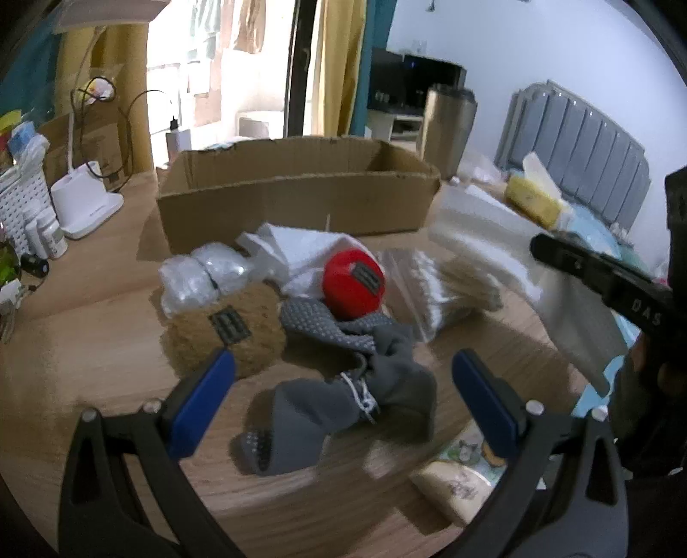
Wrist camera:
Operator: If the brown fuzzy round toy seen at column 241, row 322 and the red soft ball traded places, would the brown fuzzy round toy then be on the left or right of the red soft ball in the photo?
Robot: right
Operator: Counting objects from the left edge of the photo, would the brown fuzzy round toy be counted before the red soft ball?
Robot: yes
